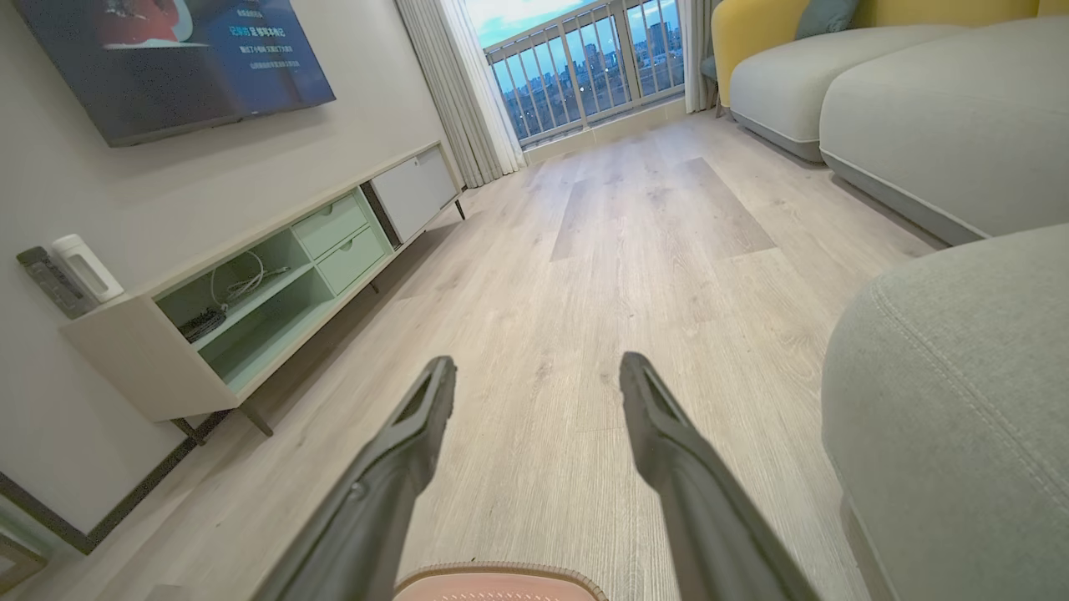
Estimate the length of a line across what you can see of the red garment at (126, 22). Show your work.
Real size: about 27.0 cm
Opposite edges: (96, 22), (177, 22)
Size in pixels = 177 - 96 = 81 px
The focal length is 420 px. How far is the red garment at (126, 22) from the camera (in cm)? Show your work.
Depth = focal length * real size / size in pixels = 420 * 27.0 / 81 = 140.0 cm
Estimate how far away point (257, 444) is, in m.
1.25
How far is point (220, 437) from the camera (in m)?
1.38
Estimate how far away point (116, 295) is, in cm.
116.7
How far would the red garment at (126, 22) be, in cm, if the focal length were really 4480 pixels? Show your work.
Depth = focal length * real size / size in pixels = 4480 * 27.0 / 81 = 1493.3 cm
